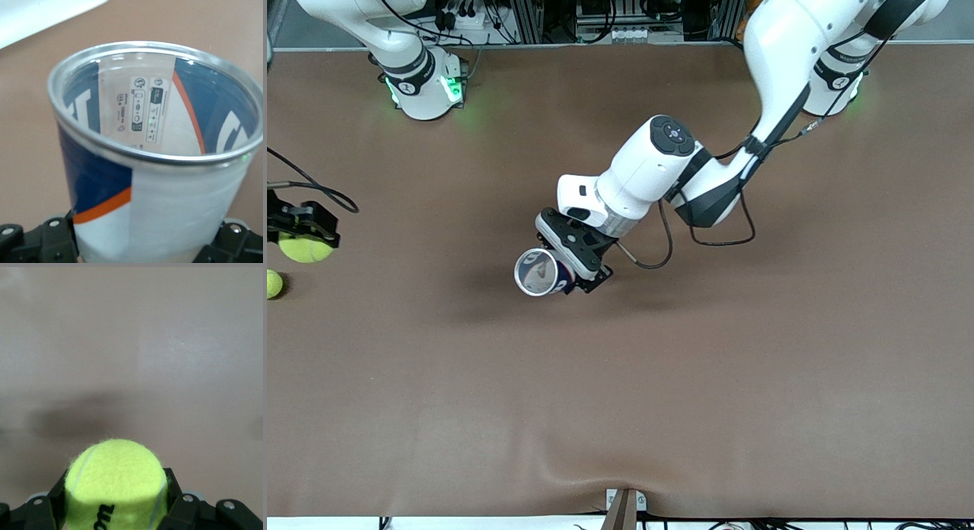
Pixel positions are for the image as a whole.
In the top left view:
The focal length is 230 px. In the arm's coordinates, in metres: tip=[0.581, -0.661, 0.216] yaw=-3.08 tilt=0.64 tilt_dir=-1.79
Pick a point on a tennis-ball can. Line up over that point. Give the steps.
Tennis-ball can: at (159, 156)
Going straight down, the gripper lands at: (146, 209)
Error right in the picture ≈ -0.010 m (measured parallel to the ground, though from here the point appears right of the landing spot)
Error up in the picture ≈ -0.002 m
Picture right, in the arm's axes = (cos(yaw), sin(yaw)) = (cos(-3.08), sin(-3.08)) = (-0.998, -0.062)
Picture up, in the arm's axes = (-sin(yaw), cos(yaw)) = (0.062, -0.998)
Move = error right * picture right + error up * picture up = -0.010 * (-0.998, -0.062) + (-0.002) * (0.062, -0.998) = (0.010, 0.003) m
Goal = tip + move = (0.581, -0.661) + (0.010, 0.003) = (0.591, -0.658) m
Distance to move = sqrt(0.010^2 + 0.003^2) = 0.010 m
Lined up before moving (within 0.02 m)? 0.010 < 0.02, so yes
